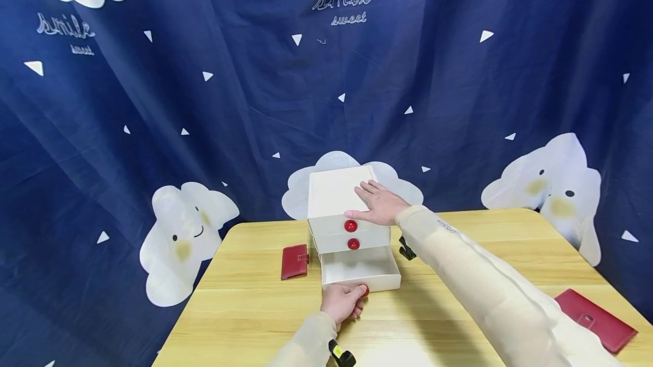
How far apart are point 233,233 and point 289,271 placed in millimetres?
299

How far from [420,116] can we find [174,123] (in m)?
0.659

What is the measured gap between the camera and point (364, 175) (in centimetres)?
63.5

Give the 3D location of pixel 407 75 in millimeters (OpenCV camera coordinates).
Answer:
(179, -273, 545)

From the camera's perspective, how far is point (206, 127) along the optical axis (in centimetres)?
65.4

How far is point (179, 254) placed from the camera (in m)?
0.637

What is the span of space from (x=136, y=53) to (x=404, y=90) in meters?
0.620

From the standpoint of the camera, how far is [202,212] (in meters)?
0.754

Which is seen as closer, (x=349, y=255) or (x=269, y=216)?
(x=349, y=255)

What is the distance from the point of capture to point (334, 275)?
62.5 cm

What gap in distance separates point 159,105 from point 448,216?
0.911 m

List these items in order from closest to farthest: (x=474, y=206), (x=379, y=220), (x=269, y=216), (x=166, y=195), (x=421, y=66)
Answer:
(x=379, y=220) < (x=421, y=66) < (x=166, y=195) < (x=474, y=206) < (x=269, y=216)

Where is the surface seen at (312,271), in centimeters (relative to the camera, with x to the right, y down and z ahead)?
(-4.5, 27.0, 65.8)

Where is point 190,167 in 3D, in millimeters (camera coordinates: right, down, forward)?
(-417, -52, 719)

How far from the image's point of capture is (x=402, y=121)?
621 millimetres

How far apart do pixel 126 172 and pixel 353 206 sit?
500 mm

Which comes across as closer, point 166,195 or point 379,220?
point 379,220

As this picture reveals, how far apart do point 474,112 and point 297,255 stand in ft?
2.038

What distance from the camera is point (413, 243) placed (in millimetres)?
414

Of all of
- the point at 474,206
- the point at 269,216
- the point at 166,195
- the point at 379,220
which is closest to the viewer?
the point at 379,220

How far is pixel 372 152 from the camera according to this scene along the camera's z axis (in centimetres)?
68.1

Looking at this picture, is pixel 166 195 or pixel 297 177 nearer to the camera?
pixel 166 195

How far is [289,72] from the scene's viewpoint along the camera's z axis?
0.580m
